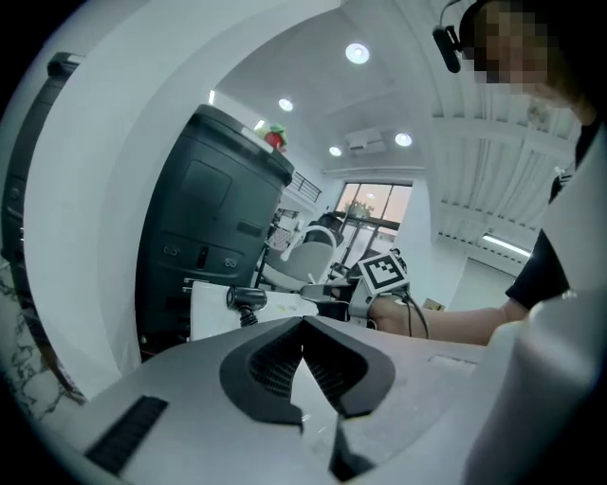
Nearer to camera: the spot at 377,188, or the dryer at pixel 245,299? the dryer at pixel 245,299
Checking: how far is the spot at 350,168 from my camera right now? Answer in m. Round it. approx. 5.62 meters
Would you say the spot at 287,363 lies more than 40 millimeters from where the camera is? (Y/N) Y
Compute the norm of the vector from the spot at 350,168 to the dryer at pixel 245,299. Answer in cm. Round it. approx. 664 centimeters
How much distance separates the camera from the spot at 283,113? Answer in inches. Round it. approx. 160 inches
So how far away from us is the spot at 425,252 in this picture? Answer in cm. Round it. approx. 353 centimeters
